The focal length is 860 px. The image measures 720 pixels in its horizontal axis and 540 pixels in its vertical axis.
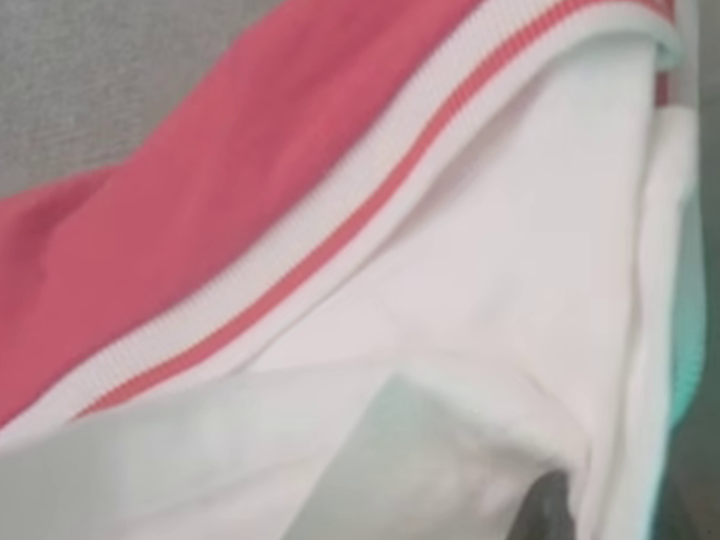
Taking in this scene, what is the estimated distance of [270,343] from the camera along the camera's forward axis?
15.0 centimetres

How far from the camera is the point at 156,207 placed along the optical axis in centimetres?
18.3

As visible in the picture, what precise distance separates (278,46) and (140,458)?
0.078 m

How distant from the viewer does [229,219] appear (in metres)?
0.170

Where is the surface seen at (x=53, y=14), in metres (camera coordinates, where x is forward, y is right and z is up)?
(0.250, -0.072, 0.060)

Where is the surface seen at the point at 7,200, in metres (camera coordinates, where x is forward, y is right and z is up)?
(0.210, -0.071, 0.013)

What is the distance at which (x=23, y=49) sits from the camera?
0.812ft

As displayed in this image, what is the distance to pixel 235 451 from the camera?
0.138 m

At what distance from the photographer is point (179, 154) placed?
0.601 feet

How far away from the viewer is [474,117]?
0.437ft

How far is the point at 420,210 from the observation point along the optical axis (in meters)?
0.141

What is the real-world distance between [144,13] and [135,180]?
0.206 feet

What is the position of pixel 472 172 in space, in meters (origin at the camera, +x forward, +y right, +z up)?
(0.136, 0.017, 0.015)

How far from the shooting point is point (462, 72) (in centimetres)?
13.7

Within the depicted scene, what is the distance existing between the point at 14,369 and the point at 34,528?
0.154 feet
